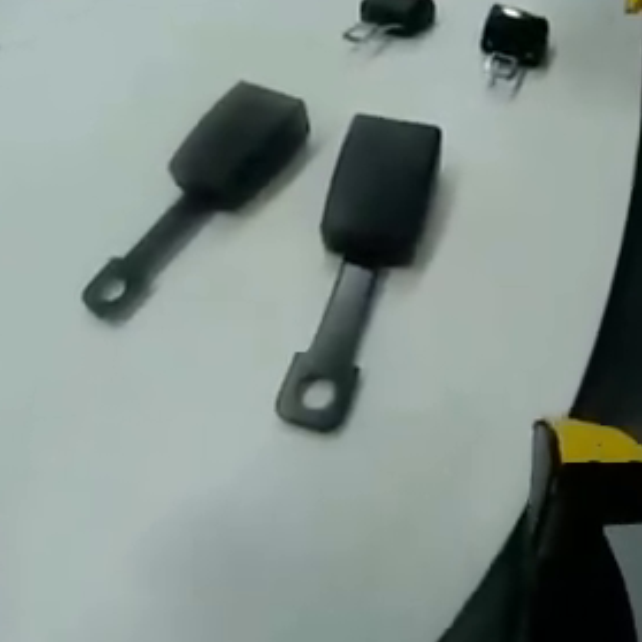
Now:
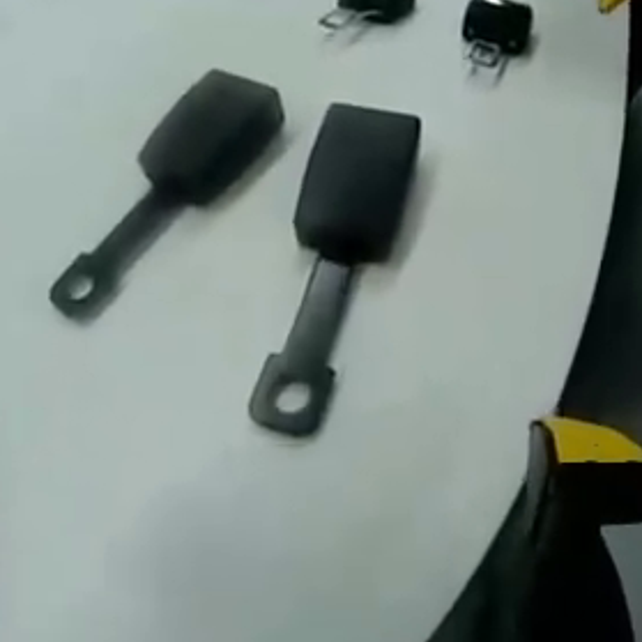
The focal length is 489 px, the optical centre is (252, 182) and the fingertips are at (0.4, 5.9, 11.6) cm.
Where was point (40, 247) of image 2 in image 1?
[70, 252]
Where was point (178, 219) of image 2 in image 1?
[208, 225]
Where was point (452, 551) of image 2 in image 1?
[466, 551]
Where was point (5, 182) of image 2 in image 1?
[35, 190]
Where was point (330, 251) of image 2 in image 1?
[354, 256]
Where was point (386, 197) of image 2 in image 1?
[409, 204]
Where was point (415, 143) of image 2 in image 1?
[436, 153]
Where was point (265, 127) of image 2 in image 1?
[291, 138]
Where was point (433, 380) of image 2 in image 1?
[454, 381]
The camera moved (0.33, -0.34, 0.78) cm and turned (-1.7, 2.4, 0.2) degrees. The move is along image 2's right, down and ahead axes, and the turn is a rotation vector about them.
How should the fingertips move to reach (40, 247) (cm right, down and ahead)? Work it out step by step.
In image 1: (70, 252)
Lens distortion: too large to triangulate
Depth ≈ 23.8 cm
Right of the camera ≈ -11.1 cm
Down from the camera ≈ 3.4 cm
Offset = (right, down, depth) − fingertips = (-11.1, 3.4, 23.8) − (0.4, 5.9, 11.6) = (-11.5, -2.5, 12.2) cm
Is that point where the fingertips would close? no
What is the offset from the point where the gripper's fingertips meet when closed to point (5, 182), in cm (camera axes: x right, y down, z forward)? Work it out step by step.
In image 1: (35, 190)
Lens distortion: too large to triangulate
Depth ≈ 27.1 cm
Right of the camera ≈ -15.0 cm
Down from the camera ≈ 0.0 cm
Offset = (right, down, depth) − fingertips = (-15.0, 0.0, 27.1) − (0.4, 5.9, 11.6) = (-15.4, -5.9, 15.5) cm
Is that point where the fingertips would close? no
